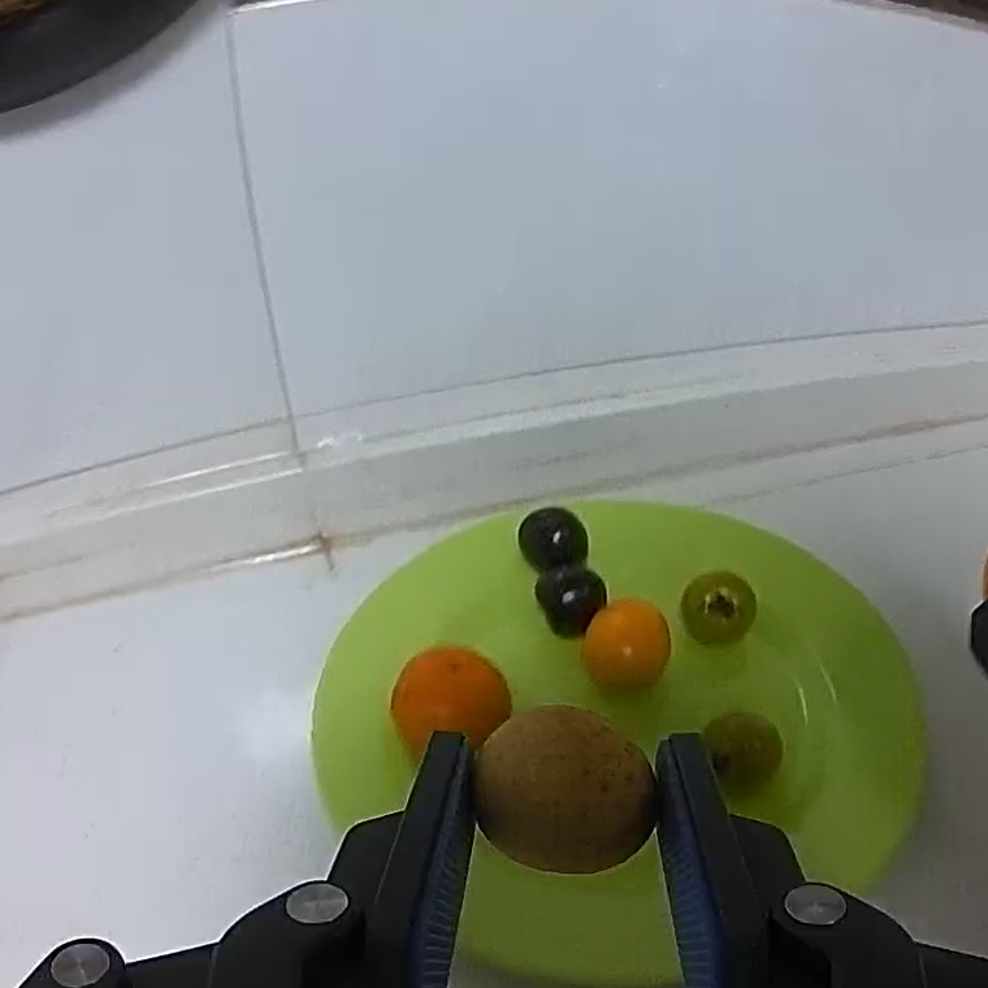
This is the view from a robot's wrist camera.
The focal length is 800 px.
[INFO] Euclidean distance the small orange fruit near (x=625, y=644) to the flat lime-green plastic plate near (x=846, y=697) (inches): 3.3
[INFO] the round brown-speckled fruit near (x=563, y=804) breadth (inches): 1.0
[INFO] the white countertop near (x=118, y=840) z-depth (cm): 24.2
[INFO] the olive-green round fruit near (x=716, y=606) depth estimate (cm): 30.0
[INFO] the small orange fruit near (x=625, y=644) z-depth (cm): 27.8
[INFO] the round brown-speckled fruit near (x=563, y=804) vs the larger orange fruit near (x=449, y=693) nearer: round brown-speckled fruit
